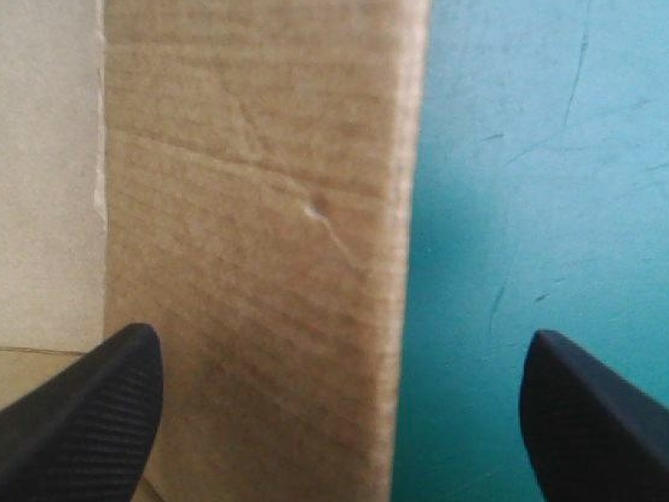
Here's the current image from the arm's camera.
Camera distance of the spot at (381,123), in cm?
8.5 centimeters
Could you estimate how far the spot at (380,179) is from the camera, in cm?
8.6 centimeters
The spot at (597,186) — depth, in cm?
18.6 centimeters
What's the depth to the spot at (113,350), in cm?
10.6 centimeters
